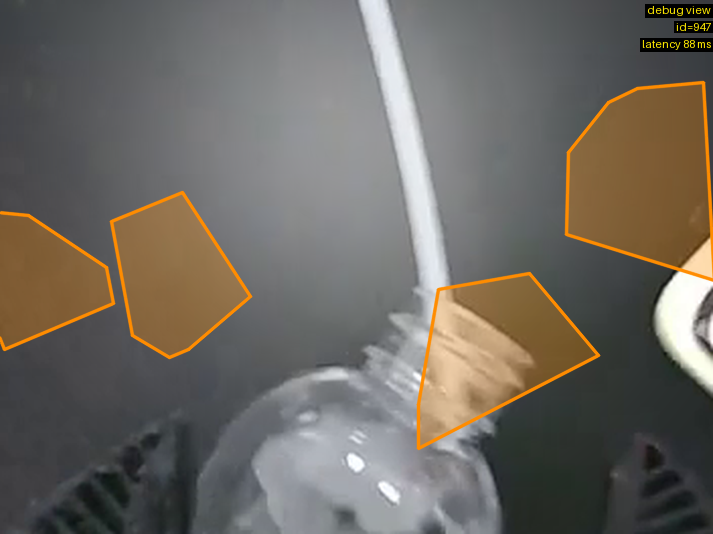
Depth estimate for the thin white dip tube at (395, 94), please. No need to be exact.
about 15 centimeters
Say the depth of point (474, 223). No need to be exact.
about 15 centimeters
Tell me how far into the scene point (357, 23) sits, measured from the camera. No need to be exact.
about 15 centimeters
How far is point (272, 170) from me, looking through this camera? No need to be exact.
about 15 centimeters
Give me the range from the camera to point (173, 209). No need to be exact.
about 15 centimeters
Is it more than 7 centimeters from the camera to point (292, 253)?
yes
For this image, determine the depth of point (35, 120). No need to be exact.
about 15 centimeters
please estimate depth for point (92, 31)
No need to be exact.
about 15 centimeters
